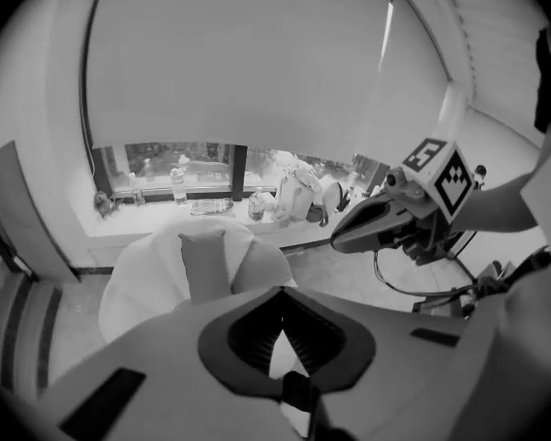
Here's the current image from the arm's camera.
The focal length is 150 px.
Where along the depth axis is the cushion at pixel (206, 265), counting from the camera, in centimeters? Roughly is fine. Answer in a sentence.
Relative to the camera, the cushion at pixel (206, 265) sits at a depth of 56 centimeters.
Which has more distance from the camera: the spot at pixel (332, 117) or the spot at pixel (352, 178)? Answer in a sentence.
Out of the spot at pixel (352, 178) and the spot at pixel (332, 117), the one further from the camera is the spot at pixel (352, 178).
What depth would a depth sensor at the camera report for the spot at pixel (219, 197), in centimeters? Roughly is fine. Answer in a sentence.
The spot at pixel (219, 197) is at a depth of 96 centimeters.
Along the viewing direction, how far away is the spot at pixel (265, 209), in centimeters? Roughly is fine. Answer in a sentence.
The depth of the spot at pixel (265, 209) is 97 centimeters.
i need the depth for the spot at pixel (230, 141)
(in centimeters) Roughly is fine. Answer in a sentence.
The estimated depth of the spot at pixel (230, 141) from the camera is 72 centimeters.
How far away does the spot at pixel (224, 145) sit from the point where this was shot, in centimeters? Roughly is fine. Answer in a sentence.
From the viewpoint of this photo, the spot at pixel (224, 145) is 95 centimeters away.
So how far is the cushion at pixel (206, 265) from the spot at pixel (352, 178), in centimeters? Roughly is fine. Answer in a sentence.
Measured point to point, the cushion at pixel (206, 265) and the spot at pixel (352, 178) are 177 centimeters apart.
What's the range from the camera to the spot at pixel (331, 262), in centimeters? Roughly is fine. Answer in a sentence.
From the viewpoint of this photo, the spot at pixel (331, 262) is 129 centimeters away.
